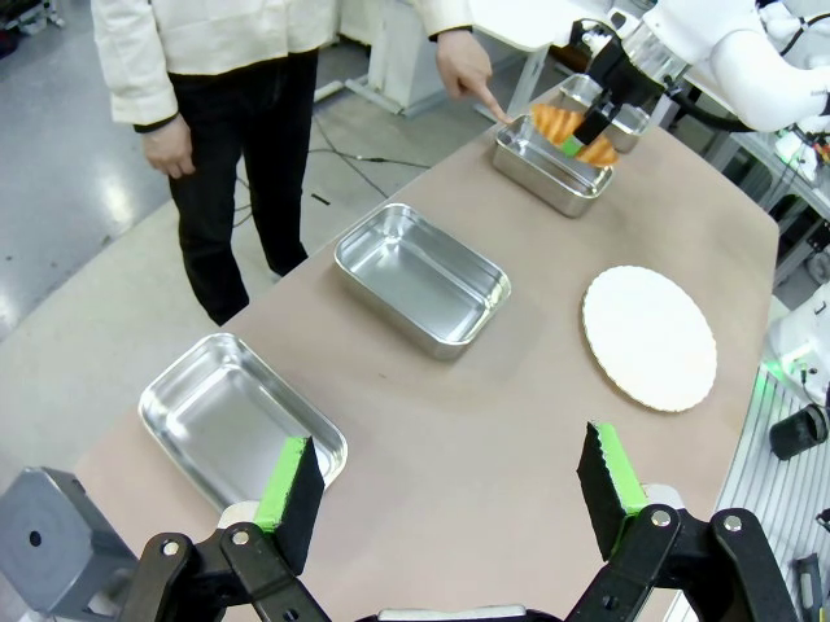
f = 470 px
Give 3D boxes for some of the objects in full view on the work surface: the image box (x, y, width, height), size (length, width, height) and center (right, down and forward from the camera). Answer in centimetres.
1. rectangular metal tray: [139, 333, 209, 176], [18.7, 13.1, 4.7], [-16.7, 11.9, 41.8] cm
2. rectangular metal tray: [335, 203, 176, 156], [18.4, 13.7, 5.4], [0.1, -3.4, 54.1] cm

